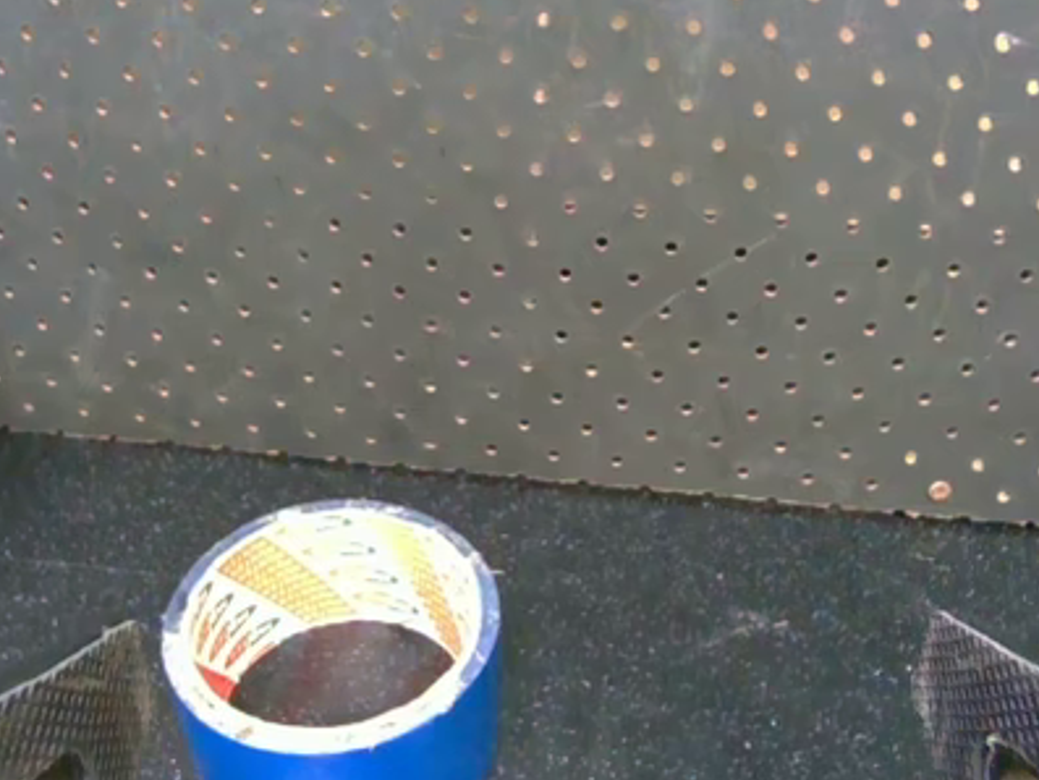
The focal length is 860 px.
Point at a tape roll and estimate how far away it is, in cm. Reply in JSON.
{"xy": [333, 566], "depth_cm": 27.8}
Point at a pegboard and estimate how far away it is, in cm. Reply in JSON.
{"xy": [768, 195], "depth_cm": 30.3}
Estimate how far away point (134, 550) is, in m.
0.321
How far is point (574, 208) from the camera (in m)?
0.314
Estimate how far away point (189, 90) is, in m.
0.317
